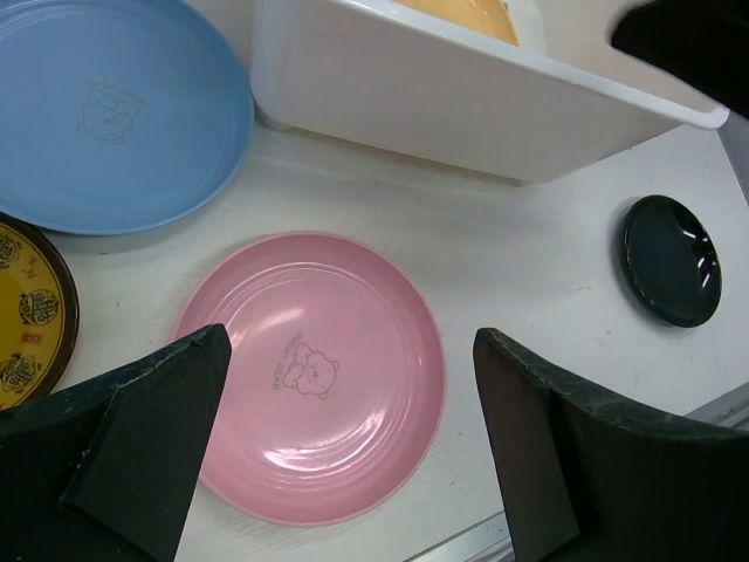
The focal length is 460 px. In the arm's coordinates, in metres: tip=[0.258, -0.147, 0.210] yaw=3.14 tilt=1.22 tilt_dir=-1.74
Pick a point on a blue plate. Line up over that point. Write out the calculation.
Blue plate: at (125, 98)
Where the gripper would land: (249, 383)
Error right in the picture ≈ -0.105 m
Error up in the picture ≈ 0.197 m
Picture right, in the arm's axes = (cos(yaw), sin(yaw)) = (cos(3.14), sin(3.14)) = (-1.000, 0.002)
Picture up, in the arm's axes = (-sin(yaw), cos(yaw)) = (-0.002, -1.000)
Move = error right × picture right + error up × picture up = -0.105 × (-1.000, 0.002) + 0.197 × (-0.002, -1.000) = (0.105, -0.197) m
Target = tip + move = (0.258, -0.147) + (0.105, -0.197) = (0.363, -0.344) m
Length of the move = √(0.105² + (-0.197)²) = 0.223 m
Lined up to begin with (within 0.02 m)? 0.223 ≥ 0.02, so no
